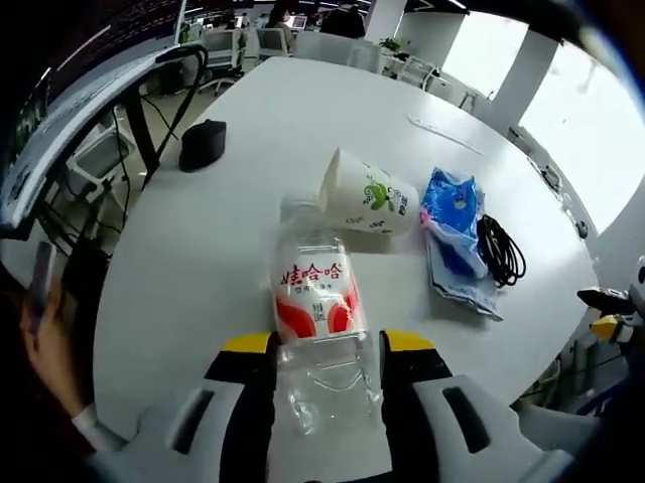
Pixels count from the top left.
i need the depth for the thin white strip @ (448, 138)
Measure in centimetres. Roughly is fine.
Its depth is about 45 centimetres.
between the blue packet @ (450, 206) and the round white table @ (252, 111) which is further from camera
The more distant is the round white table.
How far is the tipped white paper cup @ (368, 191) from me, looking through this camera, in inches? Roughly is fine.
That's 6 inches.
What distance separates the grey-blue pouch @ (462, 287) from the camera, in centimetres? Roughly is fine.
It's about 18 centimetres away.
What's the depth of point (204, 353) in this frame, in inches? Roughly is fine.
Approximately 5 inches.
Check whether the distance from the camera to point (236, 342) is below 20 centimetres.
yes
